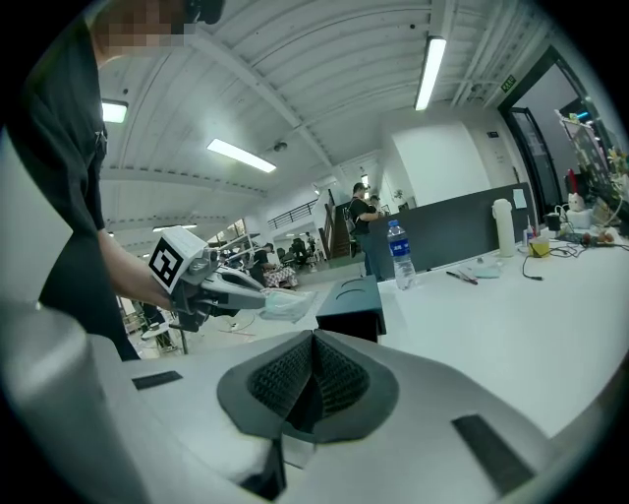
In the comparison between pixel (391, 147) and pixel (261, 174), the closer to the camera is pixel (391, 147).
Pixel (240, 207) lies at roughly 13 feet from the camera.
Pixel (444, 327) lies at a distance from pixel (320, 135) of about 10 feet.
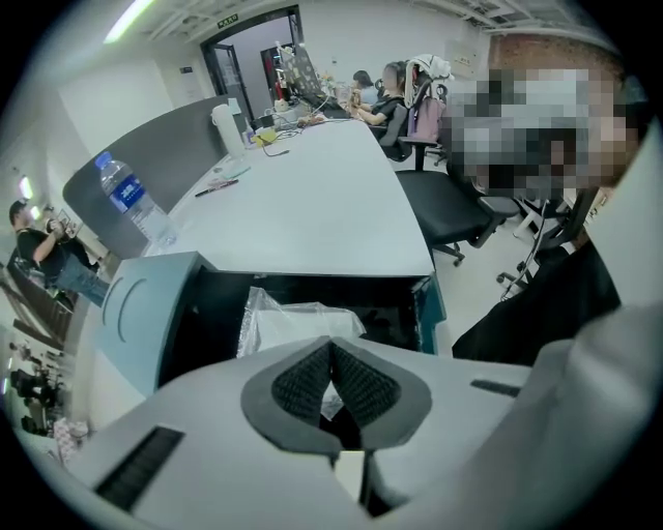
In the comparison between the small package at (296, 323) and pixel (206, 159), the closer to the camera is the small package at (296, 323).
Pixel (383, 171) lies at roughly 1 foot from the camera.
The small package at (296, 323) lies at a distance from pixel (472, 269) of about 4 feet.
